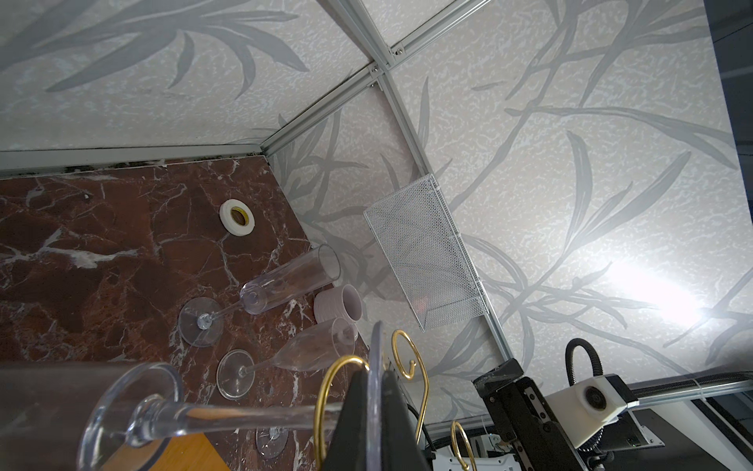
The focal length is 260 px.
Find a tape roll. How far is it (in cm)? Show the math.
Location: (236, 216)
Edge pixels: (224, 226), (249, 209)
Size in pixels = √((249 - 224)² + (226 - 209)²) = 30 px
Actual size ≈ 6.4 cm
Depth = focal length × actual size / size in pixels = 260 × 6.4 / 30 = 55.5 cm
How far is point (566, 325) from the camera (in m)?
0.730
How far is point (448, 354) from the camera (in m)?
0.841
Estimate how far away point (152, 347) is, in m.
0.341
